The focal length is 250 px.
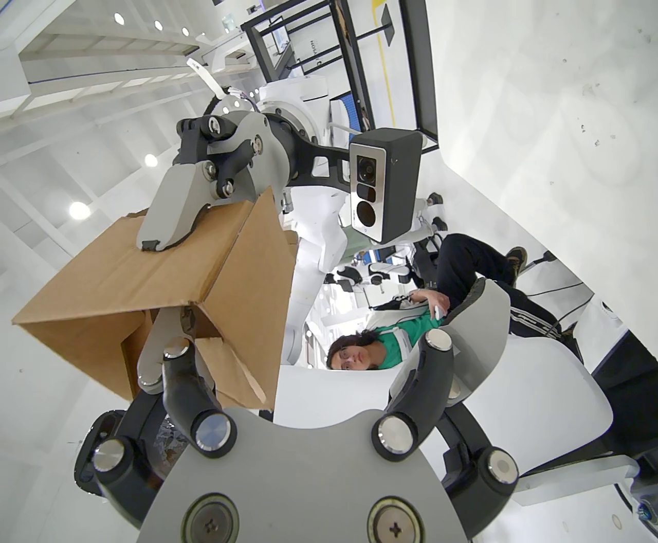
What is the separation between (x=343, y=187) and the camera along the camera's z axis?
0.699 ft

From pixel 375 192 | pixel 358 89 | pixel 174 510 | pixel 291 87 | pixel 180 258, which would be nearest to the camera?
pixel 174 510

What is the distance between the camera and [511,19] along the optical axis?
23.1 cm

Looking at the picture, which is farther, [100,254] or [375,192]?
[375,192]

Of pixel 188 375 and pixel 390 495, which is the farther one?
pixel 188 375

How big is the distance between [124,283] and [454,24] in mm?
520

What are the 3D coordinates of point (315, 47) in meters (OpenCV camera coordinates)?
(0.065, -2.361, 2.577)

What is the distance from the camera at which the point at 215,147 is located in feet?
0.445

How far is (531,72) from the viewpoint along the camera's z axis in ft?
0.776

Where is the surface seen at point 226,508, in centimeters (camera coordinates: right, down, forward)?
(-1.7, 4.9, 4.8)

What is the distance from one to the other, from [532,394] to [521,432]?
0.174 feet

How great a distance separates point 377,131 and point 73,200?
4.194 meters

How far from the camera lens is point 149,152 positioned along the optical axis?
3955 millimetres

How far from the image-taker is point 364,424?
0.201 feet

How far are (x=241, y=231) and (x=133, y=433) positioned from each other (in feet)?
0.263

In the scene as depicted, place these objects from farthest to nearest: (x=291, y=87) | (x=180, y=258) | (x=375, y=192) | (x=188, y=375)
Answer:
(x=291, y=87) > (x=375, y=192) > (x=180, y=258) > (x=188, y=375)

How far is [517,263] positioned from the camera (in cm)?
111.5

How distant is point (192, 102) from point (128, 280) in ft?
19.538

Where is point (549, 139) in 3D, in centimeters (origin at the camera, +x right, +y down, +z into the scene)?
(26.5, -13.9, 24.5)

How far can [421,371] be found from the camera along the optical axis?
74 mm

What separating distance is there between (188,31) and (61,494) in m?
6.964

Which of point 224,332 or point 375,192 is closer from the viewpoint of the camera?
point 224,332

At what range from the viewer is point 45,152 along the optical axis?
279.2 cm
